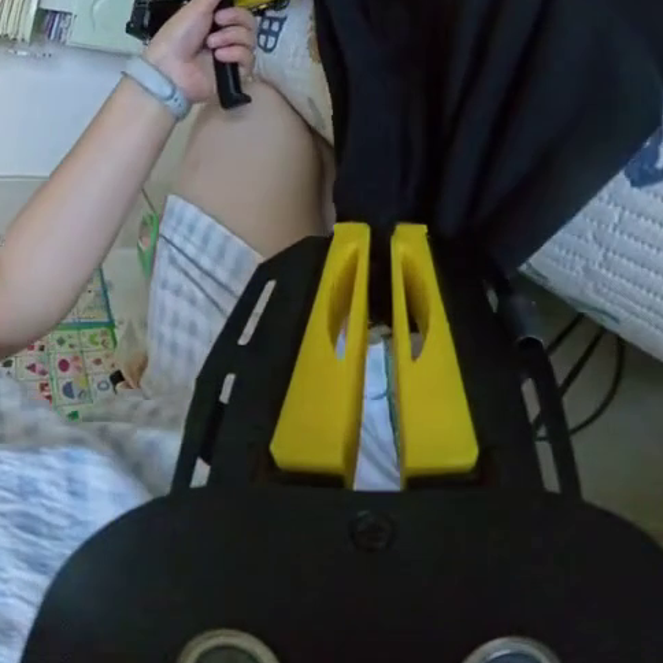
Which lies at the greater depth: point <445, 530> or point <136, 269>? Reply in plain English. Probably point <136, 269>.
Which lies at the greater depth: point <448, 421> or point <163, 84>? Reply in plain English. Probably point <163, 84>.
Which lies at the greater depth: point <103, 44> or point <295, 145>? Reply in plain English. Probably point <103, 44>.
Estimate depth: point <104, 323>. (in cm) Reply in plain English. 157.5 cm.
